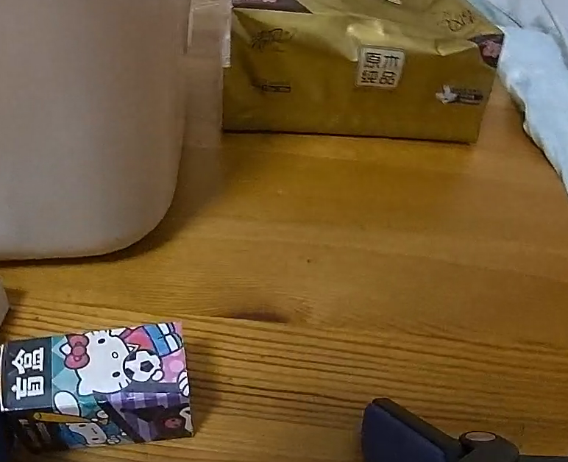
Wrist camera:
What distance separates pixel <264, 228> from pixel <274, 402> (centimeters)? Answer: Around 7.6 centimeters.
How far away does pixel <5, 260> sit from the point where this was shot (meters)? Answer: Around 0.185 meters.
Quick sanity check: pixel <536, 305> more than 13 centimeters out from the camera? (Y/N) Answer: Y.
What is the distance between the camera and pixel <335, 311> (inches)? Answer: Around 7.3 inches.
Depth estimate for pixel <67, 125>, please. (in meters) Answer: Around 0.141 meters.
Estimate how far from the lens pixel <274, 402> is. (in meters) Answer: Around 0.158 meters.
